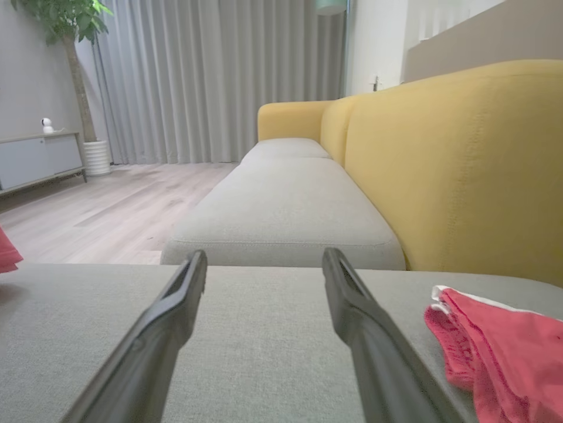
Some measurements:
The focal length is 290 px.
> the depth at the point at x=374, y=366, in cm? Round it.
6 centimetres
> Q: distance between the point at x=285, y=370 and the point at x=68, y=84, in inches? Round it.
157 inches
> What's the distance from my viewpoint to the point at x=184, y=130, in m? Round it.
3.79 metres
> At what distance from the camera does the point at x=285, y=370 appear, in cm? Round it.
25 centimetres
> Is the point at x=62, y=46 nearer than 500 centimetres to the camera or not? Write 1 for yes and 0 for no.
1
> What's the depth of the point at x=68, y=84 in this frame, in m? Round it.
3.08 metres
